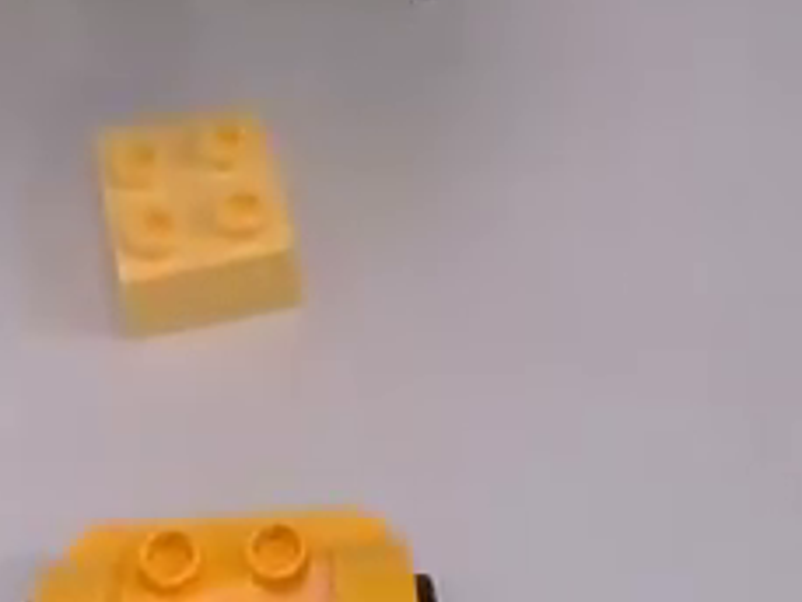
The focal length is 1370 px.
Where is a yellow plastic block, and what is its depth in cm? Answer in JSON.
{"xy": [194, 187], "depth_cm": 25.5}
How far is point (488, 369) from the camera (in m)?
0.25
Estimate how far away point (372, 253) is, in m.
0.27
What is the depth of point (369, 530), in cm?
20.6
